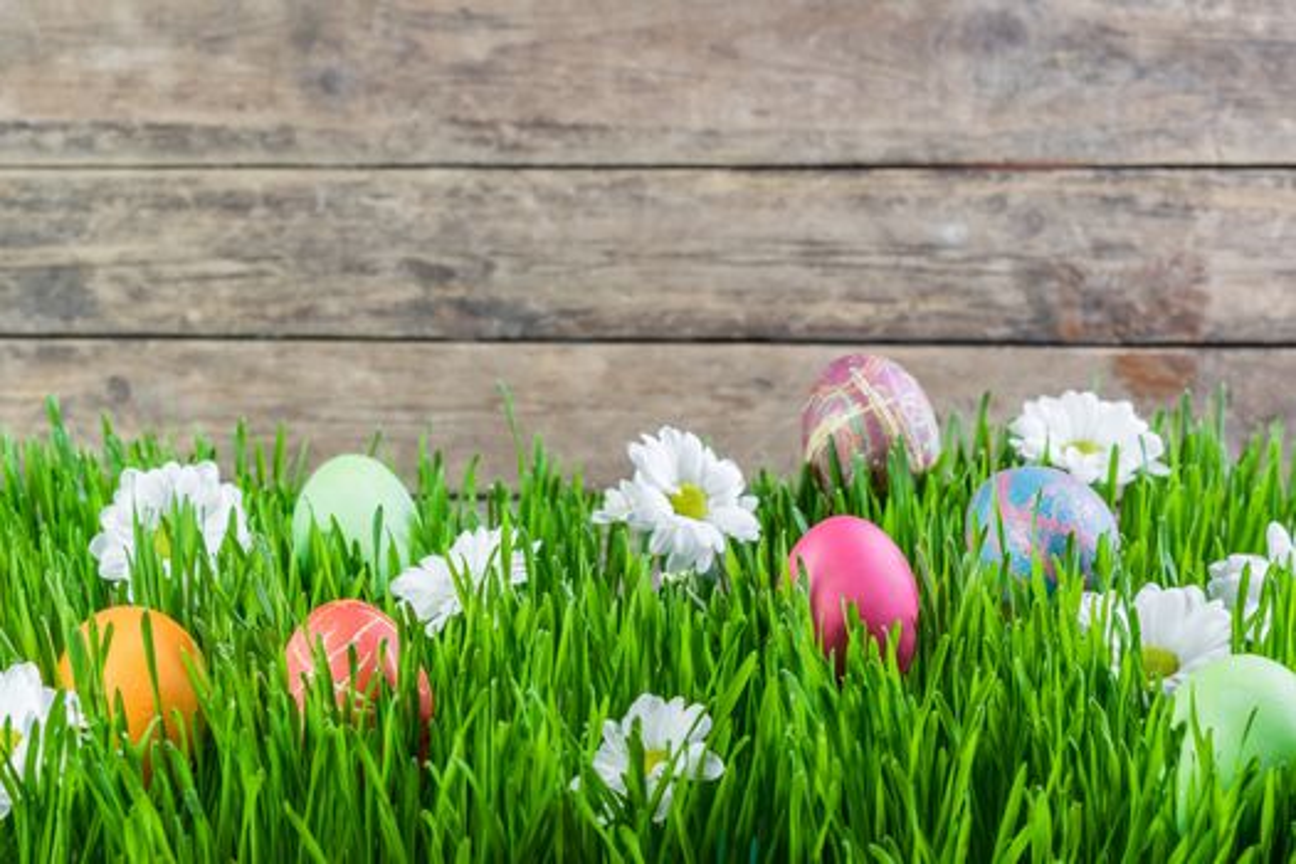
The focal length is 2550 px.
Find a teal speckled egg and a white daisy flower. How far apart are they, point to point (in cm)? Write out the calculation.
Teal speckled egg: at (1038, 519), depth ≈ 90.3 cm
White daisy flower: at (682, 502), depth ≈ 92.2 cm
Offset in the image plane ≈ 12.6 cm
Depth offset = 92.2 - 90.3 = 1.9 cm
Total distance = √(offset in the image plane² + depth offset²) = √(12.6² + 1.9²) = 12.7 cm
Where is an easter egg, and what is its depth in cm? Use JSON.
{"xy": [857, 586], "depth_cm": 84.1}
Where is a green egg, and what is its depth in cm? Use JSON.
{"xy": [356, 509], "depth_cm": 93.6}
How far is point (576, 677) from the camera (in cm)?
79.0
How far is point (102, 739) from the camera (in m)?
0.742
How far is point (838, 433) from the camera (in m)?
0.998
